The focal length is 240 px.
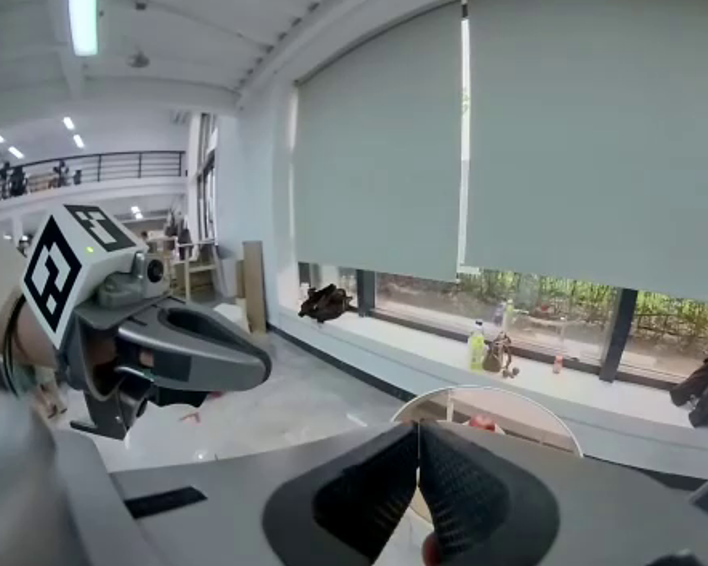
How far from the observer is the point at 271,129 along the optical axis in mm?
2394

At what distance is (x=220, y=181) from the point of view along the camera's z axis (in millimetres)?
3913

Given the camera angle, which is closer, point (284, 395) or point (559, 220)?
point (559, 220)

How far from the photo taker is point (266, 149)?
2496 mm

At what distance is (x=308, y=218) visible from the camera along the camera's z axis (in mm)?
2429

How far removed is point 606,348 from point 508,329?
61.9 centimetres

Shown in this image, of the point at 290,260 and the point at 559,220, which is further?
the point at 290,260

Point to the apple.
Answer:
[484, 424]

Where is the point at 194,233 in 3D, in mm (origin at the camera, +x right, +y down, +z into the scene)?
(-4921, -1527, 7129)

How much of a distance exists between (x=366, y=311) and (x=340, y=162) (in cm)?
129.5

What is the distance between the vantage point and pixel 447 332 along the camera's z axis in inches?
61.58

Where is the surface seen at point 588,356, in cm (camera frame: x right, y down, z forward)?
(133.0, 42.3, 94.2)

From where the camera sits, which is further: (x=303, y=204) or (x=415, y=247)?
(x=303, y=204)

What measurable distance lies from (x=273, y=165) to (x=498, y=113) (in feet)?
7.095

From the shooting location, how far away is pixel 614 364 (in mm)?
753

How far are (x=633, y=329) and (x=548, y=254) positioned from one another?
68.6cm

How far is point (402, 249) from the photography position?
64.29 inches

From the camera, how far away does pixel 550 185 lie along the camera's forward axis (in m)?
0.909
